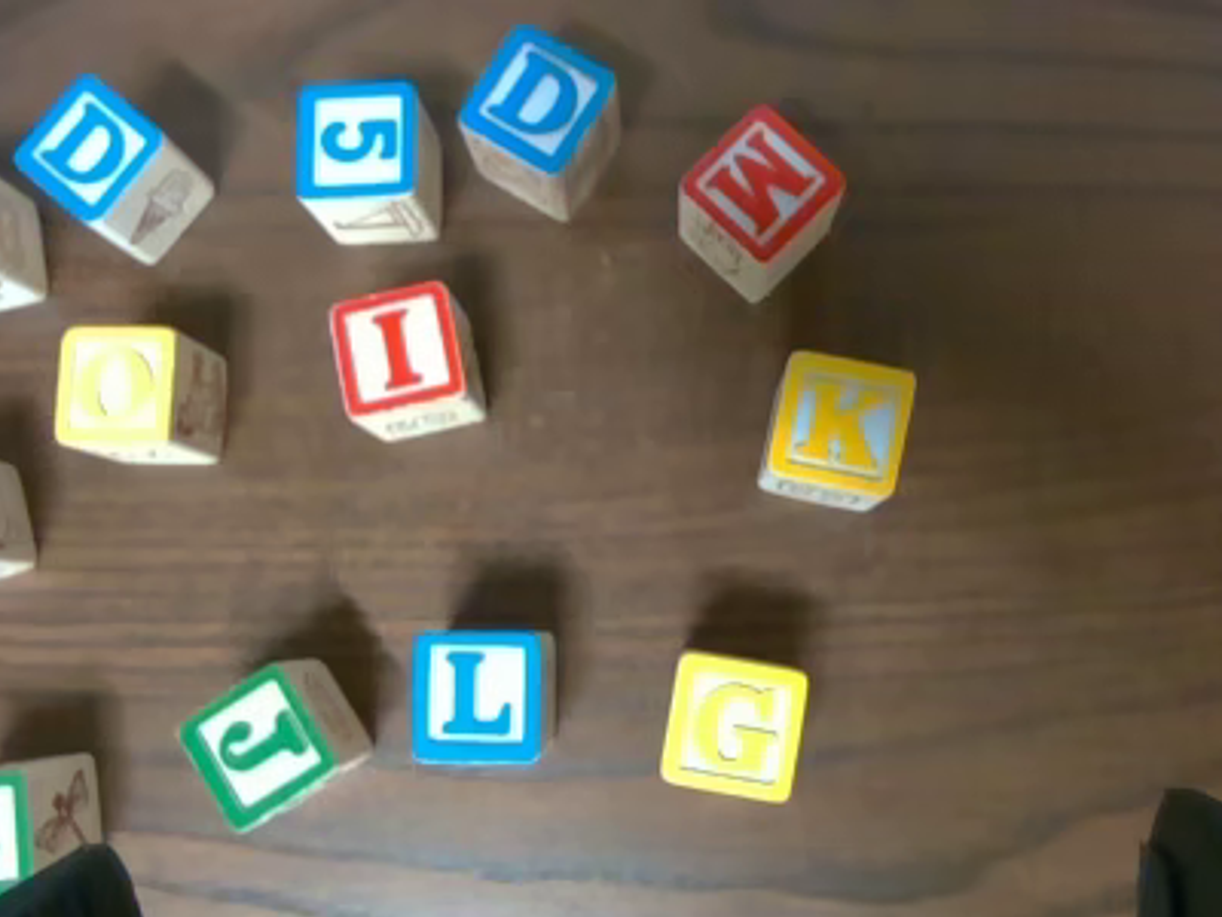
Looking at this photo, which side of the yellow-framed cube seen at 142,380 holds the yellow cube seen at 737,698, right or left? Answer: right
Which horizontal direction in the image must a gripper holding the yellow cube seen at 737,698 go to deliver it to the yellow-framed cube seen at 142,380, left or right? Answer: left
Scanning this photo from top to bottom, which do you reach first, the yellow-framed cube seen at 142,380 or the yellow cube seen at 737,698? Answer: the yellow-framed cube
